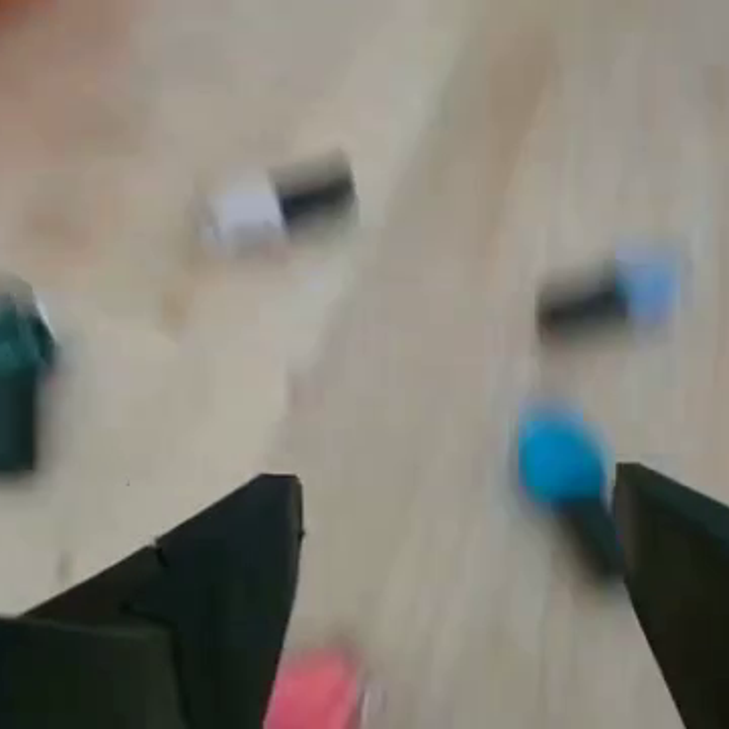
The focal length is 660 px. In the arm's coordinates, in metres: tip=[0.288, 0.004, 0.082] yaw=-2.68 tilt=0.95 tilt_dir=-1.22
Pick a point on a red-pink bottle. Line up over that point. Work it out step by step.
Red-pink bottle: at (318, 687)
Going straight down, the gripper lands at: (377, 622)
Gap right in the picture ≈ -0.017 m
Gap up in the picture ≈ -0.017 m
Picture right, in the arm's axes = (cos(yaw), sin(yaw)) = (cos(-2.68), sin(-2.68)) = (-0.895, -0.445)
Picture up, in the arm's axes = (-sin(yaw), cos(yaw)) = (0.445, -0.895)
Move = gap right · picture right + gap up · picture up = -0.017 · (-0.895, -0.445) + (-0.017) · (0.445, -0.895) = (0.008, 0.023) m
Target = tip + move = (0.288, 0.004) + (0.008, 0.023) = (0.296, 0.027) m
Length of the move = √(0.008² + 0.023²) = 0.024 m
Lined up already (within 0.02 m)? 0.024 ≥ 0.02, so no
